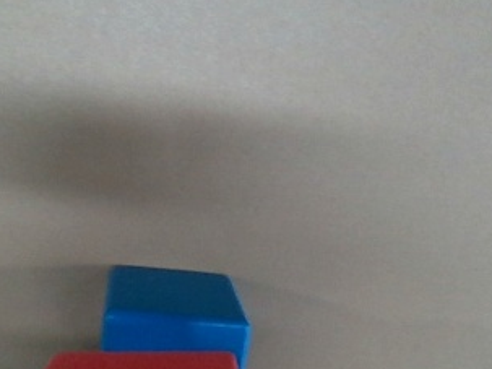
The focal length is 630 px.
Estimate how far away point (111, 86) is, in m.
0.230
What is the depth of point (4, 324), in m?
0.254
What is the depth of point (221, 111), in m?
0.235
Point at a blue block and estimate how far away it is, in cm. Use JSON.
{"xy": [176, 311], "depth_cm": 21.5}
